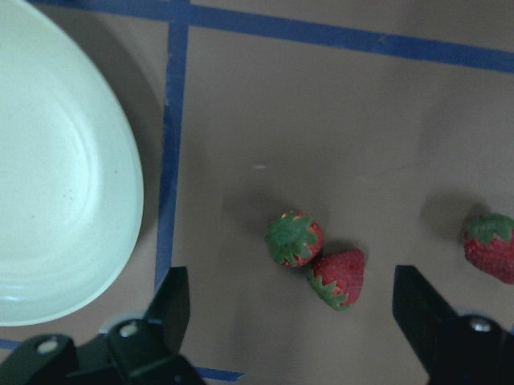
the strawberry at [336, 274] physical width - 2.9cm
